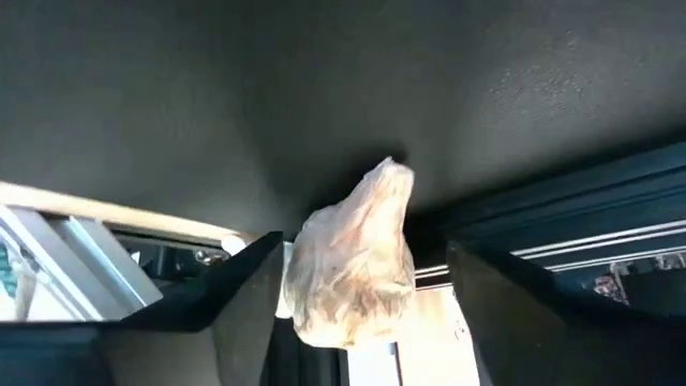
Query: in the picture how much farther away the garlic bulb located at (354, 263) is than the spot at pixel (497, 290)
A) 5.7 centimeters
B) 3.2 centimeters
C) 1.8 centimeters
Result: B
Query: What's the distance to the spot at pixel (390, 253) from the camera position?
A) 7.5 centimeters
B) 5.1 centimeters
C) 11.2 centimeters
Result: C
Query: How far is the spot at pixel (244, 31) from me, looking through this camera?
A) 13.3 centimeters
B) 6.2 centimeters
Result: B
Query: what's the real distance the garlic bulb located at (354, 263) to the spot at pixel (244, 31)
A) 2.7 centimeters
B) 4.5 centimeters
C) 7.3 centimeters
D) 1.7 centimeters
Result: C
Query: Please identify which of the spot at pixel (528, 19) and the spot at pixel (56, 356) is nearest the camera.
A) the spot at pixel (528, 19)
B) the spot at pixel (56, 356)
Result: B
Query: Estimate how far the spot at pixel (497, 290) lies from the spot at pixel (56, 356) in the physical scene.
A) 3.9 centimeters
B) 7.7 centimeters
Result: B
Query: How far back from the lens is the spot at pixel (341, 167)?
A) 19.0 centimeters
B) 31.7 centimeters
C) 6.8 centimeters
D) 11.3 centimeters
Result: D
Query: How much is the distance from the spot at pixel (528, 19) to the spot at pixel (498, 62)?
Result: 1.1 centimeters
